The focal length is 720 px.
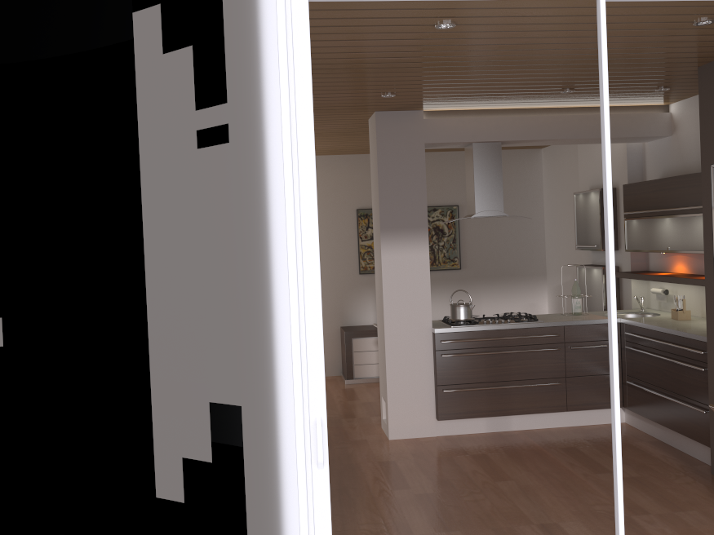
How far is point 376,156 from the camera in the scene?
19.5 ft

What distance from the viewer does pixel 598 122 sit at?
6117mm

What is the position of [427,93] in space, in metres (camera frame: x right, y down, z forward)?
(0.51, -1.26, 5.23)

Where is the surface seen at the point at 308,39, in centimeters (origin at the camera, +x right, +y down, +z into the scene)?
(-16, -77, 242)

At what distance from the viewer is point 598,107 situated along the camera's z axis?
20.2 feet

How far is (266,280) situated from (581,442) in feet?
13.5

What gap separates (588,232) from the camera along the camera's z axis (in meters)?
7.20

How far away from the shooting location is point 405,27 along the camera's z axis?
3552 mm

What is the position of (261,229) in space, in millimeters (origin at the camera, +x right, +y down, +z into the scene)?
(-317, -126, 2392)

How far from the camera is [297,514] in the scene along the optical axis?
2.44 metres

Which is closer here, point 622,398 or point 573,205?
point 622,398

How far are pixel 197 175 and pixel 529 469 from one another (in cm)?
368

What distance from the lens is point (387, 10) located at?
327cm

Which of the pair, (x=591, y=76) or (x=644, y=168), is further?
(x=644, y=168)

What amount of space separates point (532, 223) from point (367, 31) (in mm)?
5974

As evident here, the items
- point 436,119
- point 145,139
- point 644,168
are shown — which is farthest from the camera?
point 644,168

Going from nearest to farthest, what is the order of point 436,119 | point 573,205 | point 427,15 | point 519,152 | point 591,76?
point 427,15
point 591,76
point 436,119
point 573,205
point 519,152

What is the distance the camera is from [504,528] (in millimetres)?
4128

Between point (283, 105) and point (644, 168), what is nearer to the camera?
point (283, 105)

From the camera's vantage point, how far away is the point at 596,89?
5.38 meters

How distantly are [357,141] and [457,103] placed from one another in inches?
83.8

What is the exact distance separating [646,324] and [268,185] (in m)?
4.23

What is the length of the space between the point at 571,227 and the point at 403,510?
16.0 feet
